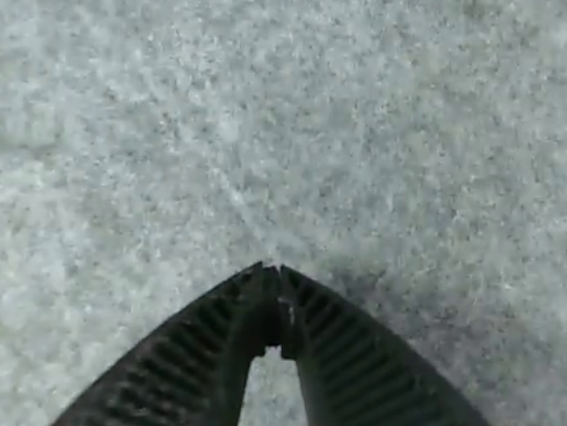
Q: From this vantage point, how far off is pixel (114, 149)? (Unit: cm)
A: 14.0
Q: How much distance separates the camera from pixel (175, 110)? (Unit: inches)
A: 5.5
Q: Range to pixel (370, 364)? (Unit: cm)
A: 9.7
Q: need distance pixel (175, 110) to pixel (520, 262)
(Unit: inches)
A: 3.4
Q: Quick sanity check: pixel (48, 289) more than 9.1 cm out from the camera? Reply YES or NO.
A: YES
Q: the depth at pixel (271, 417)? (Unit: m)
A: 0.136
